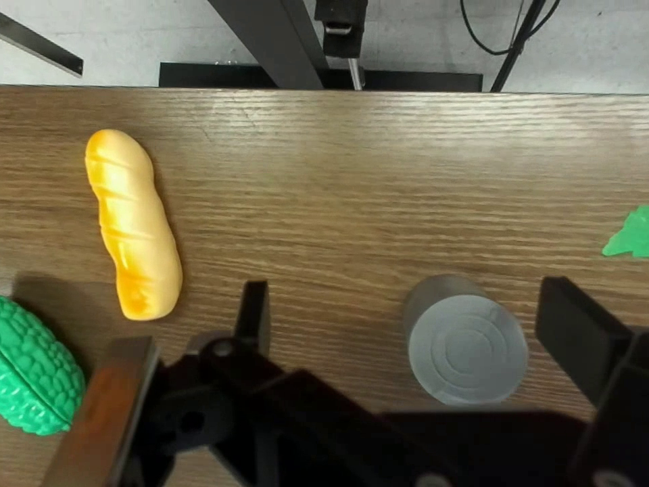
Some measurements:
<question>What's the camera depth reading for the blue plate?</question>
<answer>This image doesn't seem to have a blue plate in it.</answer>
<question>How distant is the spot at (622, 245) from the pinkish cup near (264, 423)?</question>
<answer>I can't see the pinkish cup here.</answer>
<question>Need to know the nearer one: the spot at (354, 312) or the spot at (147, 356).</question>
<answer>the spot at (147, 356)</answer>
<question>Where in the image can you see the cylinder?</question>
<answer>(468, 348)</answer>
